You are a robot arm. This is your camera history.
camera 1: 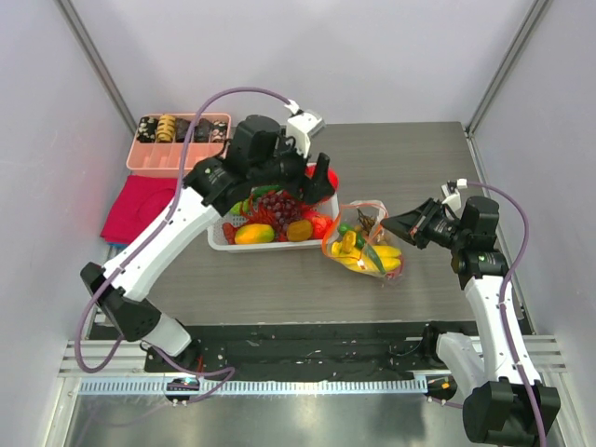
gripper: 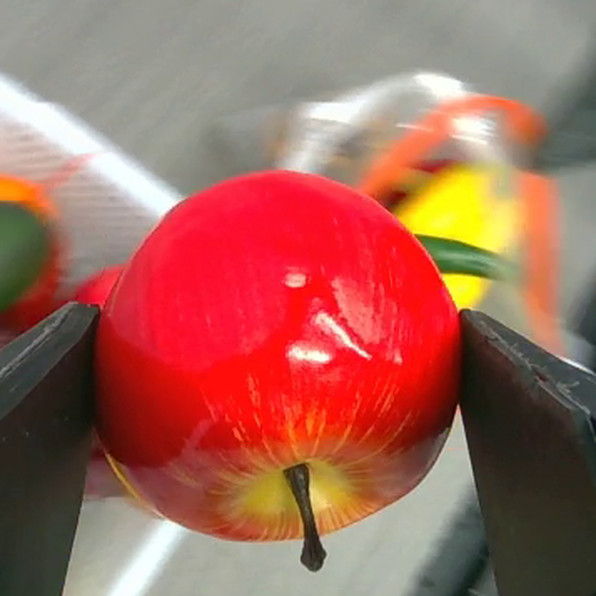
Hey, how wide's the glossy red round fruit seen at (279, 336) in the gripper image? 7.1cm
